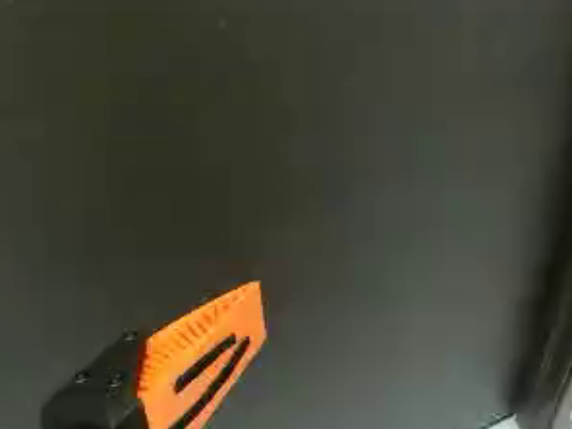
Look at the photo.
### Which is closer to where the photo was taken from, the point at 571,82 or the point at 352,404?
point at 571,82

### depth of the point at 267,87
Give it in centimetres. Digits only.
34

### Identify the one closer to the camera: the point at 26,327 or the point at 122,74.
point at 122,74

